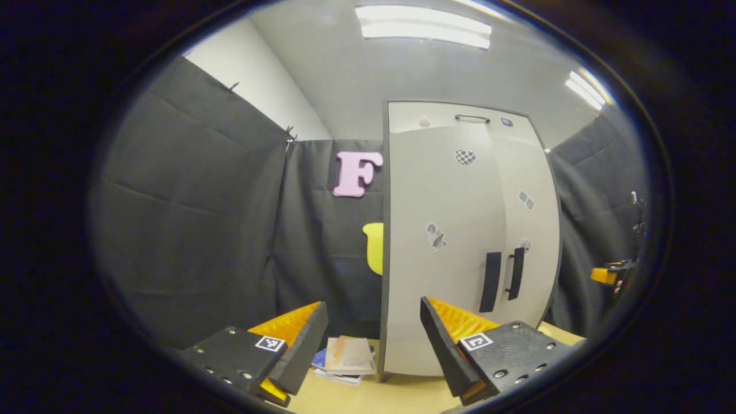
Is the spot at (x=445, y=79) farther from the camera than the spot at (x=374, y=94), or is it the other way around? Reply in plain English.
Farther: the spot at (x=374, y=94)
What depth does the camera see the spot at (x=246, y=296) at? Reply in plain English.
About 0.62 m.
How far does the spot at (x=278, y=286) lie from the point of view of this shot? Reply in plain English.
0.81 m, roughly.
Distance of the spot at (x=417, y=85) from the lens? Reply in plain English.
Its depth is about 1.64 m.
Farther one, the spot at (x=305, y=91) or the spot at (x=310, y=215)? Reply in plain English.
The spot at (x=305, y=91) is deeper.
